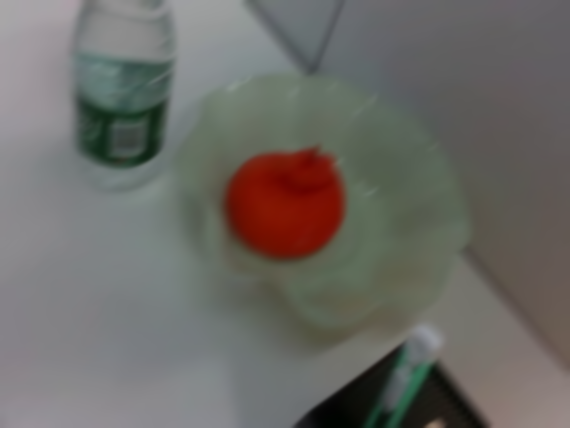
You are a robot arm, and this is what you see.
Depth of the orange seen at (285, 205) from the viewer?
Approx. 14.3 inches
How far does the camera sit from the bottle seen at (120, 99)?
Approx. 12.8 inches
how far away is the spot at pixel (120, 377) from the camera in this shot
Approx. 12.6 inches
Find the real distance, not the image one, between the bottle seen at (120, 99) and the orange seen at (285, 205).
Approx. 4.8 inches
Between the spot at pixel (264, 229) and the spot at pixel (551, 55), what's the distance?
Approx. 8.3 inches
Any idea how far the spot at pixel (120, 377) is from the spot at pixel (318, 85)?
Approx. 10.4 inches
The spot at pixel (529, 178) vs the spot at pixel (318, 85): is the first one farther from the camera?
No
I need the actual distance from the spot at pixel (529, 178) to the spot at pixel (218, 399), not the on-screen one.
Approx. 10.1 inches
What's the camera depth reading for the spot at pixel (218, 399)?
Approx. 12.9 inches
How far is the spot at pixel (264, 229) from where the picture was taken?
Approx. 14.3 inches
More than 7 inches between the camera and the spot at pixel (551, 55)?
Yes
